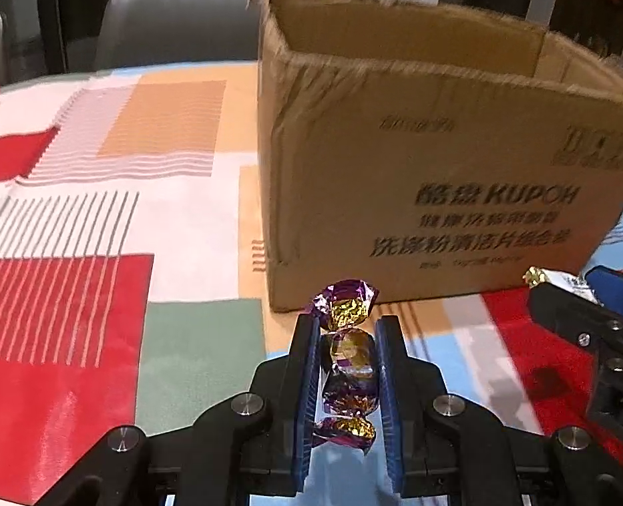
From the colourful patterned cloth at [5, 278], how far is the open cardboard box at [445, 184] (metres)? ~0.291 metres
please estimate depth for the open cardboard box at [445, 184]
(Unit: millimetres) ~178 millimetres
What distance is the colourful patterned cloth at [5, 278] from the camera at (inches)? ~9.2 inches
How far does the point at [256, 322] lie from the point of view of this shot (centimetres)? ~23.4 centimetres
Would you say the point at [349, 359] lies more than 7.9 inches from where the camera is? no
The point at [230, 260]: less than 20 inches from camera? yes
